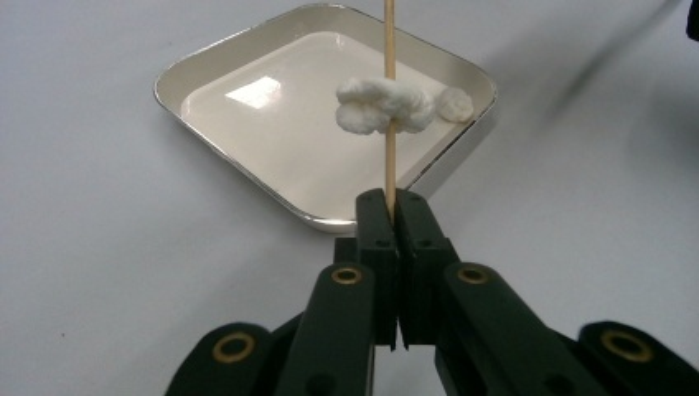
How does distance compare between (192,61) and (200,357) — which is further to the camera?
(192,61)

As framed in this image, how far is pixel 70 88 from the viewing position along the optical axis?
0.21 metres

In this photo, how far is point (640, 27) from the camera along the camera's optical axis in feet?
1.00

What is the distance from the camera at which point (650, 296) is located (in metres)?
0.15

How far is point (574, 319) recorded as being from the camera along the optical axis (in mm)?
143

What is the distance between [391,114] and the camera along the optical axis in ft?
0.35

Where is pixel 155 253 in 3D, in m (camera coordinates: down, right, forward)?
(0.023, -0.081, 0.149)

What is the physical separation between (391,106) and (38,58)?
25.2 cm

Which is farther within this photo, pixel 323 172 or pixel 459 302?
pixel 323 172

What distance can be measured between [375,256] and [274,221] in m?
0.10

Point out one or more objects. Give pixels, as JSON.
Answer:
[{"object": "thin wooden skewer", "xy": [391, 160]}]

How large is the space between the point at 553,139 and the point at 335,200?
13.7 centimetres

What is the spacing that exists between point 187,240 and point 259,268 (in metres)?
0.04

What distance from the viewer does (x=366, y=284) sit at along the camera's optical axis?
0.223 feet

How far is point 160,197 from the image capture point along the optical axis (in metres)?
0.17

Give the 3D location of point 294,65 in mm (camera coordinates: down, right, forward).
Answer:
(-88, -37, 236)

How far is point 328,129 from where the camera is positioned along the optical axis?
0.20m
